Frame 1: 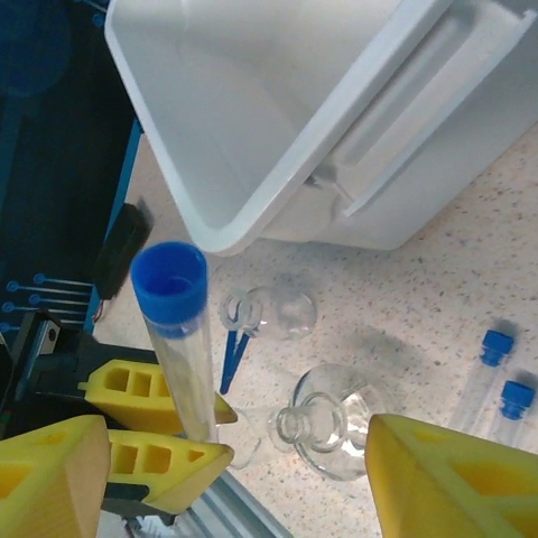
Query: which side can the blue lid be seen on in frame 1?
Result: right
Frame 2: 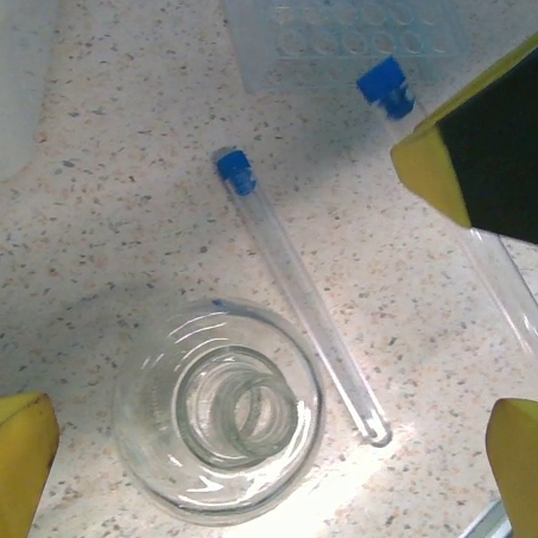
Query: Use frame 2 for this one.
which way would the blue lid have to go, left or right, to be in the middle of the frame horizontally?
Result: left
